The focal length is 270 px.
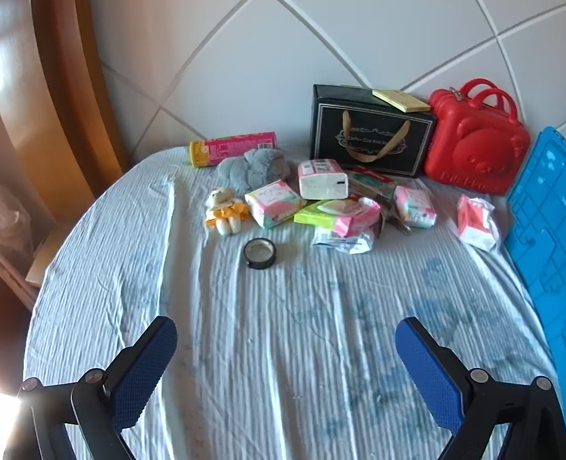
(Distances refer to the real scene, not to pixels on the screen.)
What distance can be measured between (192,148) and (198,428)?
0.562 meters

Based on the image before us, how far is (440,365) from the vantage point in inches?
2.78

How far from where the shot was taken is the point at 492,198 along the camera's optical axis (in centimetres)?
58.6

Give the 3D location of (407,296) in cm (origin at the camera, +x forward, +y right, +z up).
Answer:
(40.4, 20.9, -11.1)

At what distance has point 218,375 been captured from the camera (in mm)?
323

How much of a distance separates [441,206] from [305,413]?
1.721ft

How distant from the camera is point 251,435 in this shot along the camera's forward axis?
0.268m

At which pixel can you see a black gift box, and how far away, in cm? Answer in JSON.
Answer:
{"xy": [372, 136], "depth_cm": 55.3}

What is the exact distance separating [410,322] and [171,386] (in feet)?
1.117

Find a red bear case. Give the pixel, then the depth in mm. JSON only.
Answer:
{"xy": [475, 143], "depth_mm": 474}

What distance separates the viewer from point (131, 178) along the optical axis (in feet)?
2.042

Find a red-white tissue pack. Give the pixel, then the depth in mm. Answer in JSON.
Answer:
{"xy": [477, 222], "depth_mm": 448}

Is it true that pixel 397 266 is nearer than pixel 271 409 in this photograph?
No

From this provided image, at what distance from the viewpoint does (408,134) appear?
53.2 centimetres

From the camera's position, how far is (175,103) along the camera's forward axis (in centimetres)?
63.5

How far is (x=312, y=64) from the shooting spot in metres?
0.551

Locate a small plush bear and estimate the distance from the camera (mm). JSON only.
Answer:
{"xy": [226, 210], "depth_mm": 493}

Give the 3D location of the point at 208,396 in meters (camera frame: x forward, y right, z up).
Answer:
(0.301, -0.103, -0.224)

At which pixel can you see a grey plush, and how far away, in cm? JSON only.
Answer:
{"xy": [253, 166], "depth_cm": 54.4}

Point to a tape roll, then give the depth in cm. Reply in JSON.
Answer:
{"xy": [259, 254], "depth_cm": 46.0}

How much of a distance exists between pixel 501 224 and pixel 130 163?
1079 mm

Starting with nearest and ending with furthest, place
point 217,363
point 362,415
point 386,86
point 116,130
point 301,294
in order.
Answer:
1. point 362,415
2. point 217,363
3. point 301,294
4. point 386,86
5. point 116,130

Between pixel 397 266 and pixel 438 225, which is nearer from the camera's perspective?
pixel 397 266
